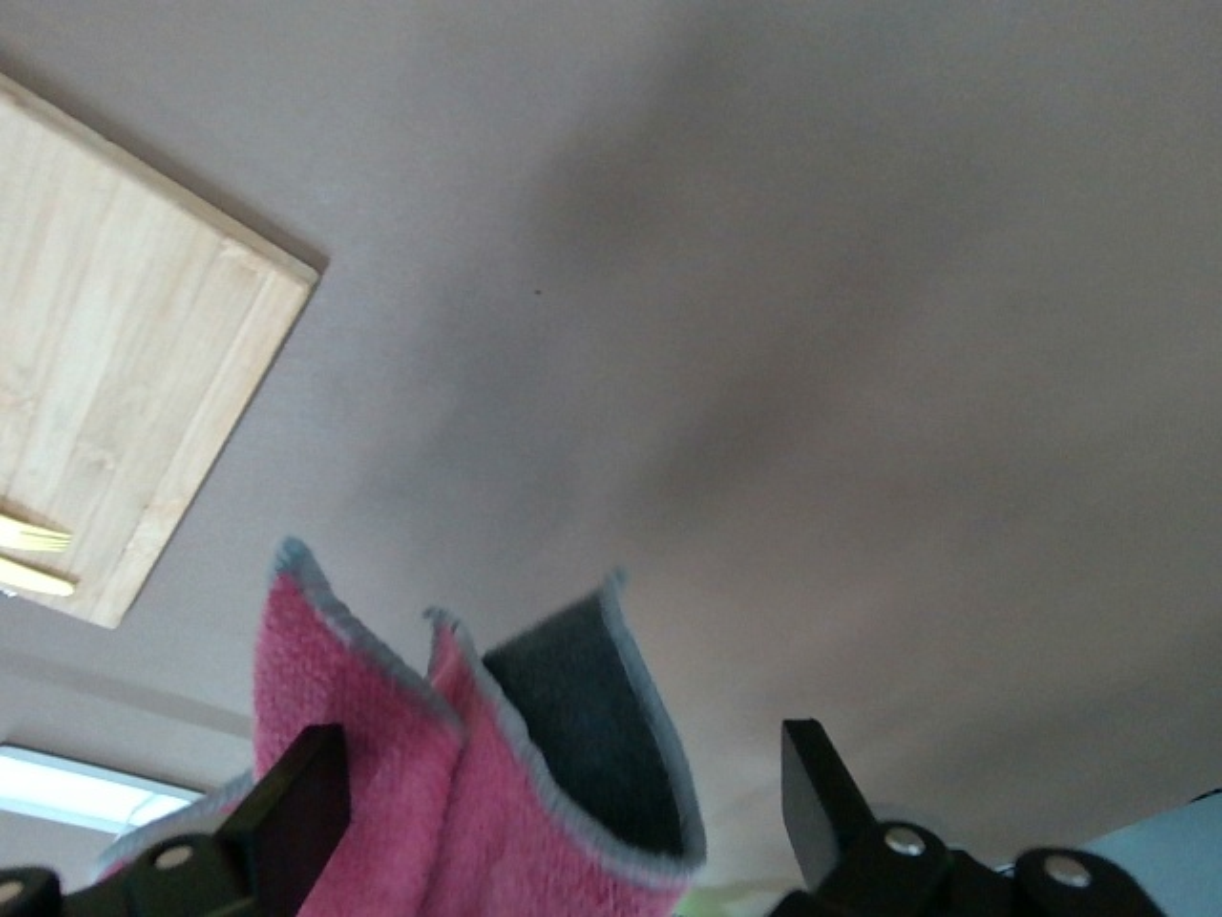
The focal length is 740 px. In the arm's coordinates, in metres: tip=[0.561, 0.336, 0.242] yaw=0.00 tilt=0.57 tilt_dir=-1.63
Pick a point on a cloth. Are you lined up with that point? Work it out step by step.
Cloth: pixel (487, 784)
Where the gripper would land: (566, 730)
Offset right in the picture: about -0.016 m
Offset up in the picture: about -0.002 m
Picture right, in the arm's axes = (cos(yaw), sin(yaw)) = (cos(0.00), sin(0.00)) = (1.000, 0.000)
Picture up, in the arm's axes = (-sin(yaw), cos(yaw)) = (0.000, 1.000)
Move = offset right * picture right + offset up * picture up = -0.016 * (1.000, 0.000) + (-0.002) * (0.000, 1.000) = (-0.016, -0.002) m
Target = tip + move = (0.561, 0.336) + (-0.016, -0.002) = (0.545, 0.334) m
Distance to move = sqrt((-0.016)^2 + (-0.002)^2) = 0.016 m
Lined up (within 0.02 m)? 0.016 < 0.02, so yes
